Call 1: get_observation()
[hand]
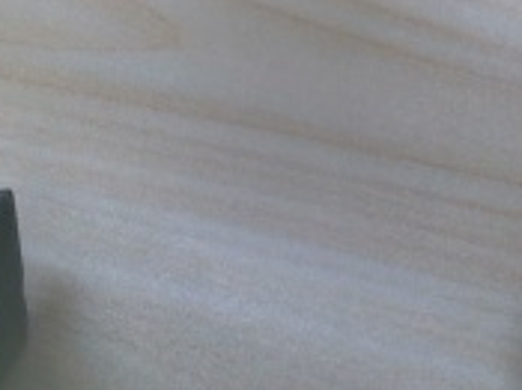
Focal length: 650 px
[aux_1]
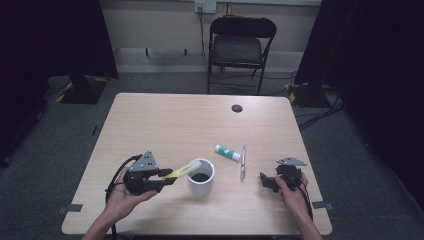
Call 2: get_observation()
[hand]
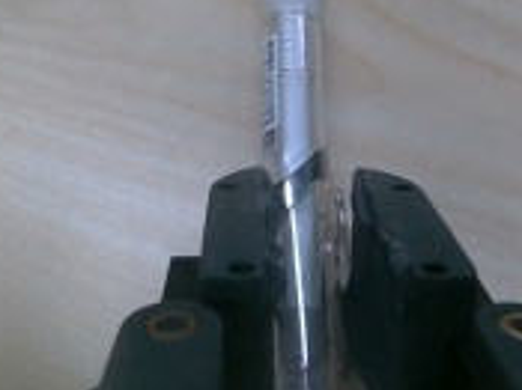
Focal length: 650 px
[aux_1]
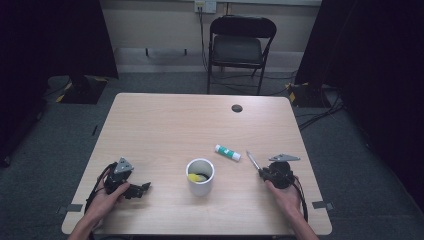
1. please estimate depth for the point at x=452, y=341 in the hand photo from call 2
From the lens, the point at x=452, y=341 in the hand photo from call 2 is about 73 millimetres away.
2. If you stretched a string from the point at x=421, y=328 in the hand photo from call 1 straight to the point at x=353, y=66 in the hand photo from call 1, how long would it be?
The actual distance between the point at x=421, y=328 in the hand photo from call 1 and the point at x=353, y=66 in the hand photo from call 1 is close to 51 millimetres.
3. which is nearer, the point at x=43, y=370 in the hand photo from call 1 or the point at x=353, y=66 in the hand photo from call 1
Of the point at x=43, y=370 in the hand photo from call 1 and the point at x=353, y=66 in the hand photo from call 1, nearest the camera position is the point at x=43, y=370 in the hand photo from call 1.
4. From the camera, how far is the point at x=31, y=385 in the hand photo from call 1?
The camera sees the point at x=31, y=385 in the hand photo from call 1 at a depth of 96 millimetres.
